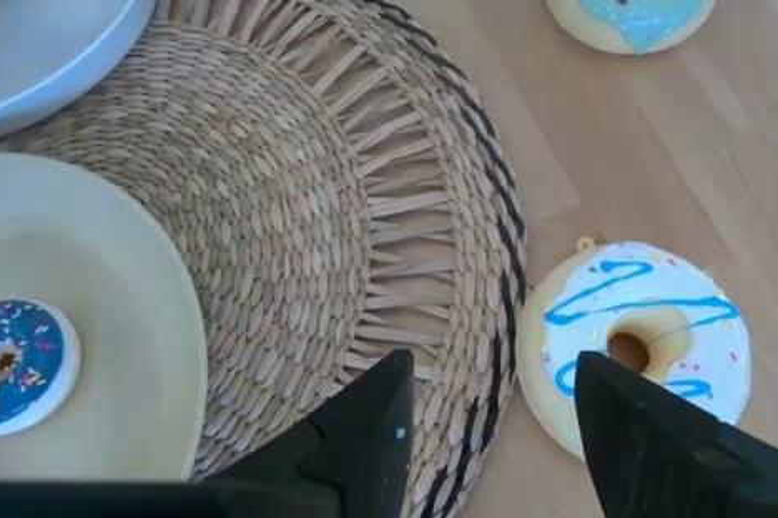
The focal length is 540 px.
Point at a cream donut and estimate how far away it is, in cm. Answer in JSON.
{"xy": [625, 289], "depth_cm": 19.3}
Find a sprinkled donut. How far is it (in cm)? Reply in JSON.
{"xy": [5, 356], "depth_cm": 19.0}
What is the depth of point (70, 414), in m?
0.203
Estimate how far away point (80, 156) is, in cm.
24.5
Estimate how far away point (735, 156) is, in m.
0.244
